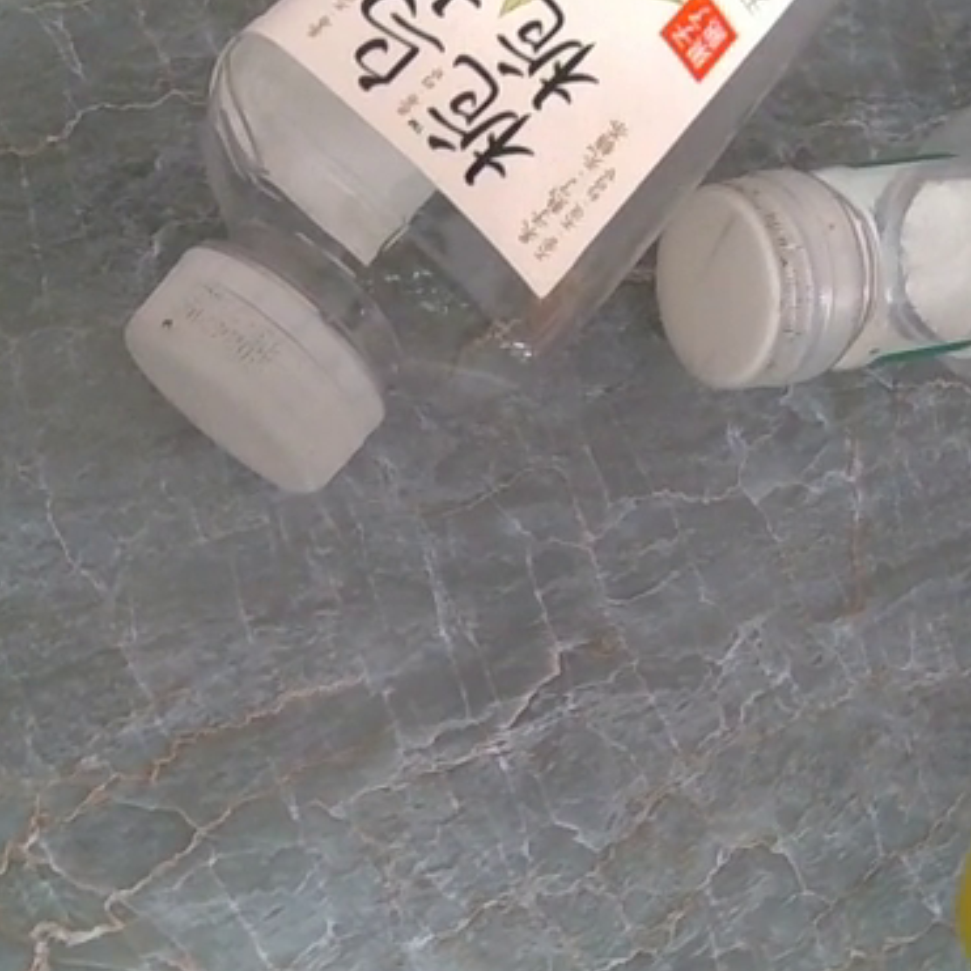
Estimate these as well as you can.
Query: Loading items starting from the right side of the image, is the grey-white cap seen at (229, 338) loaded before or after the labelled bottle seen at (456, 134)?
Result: After
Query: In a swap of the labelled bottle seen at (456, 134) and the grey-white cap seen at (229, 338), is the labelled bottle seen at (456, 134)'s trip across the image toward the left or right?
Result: Left
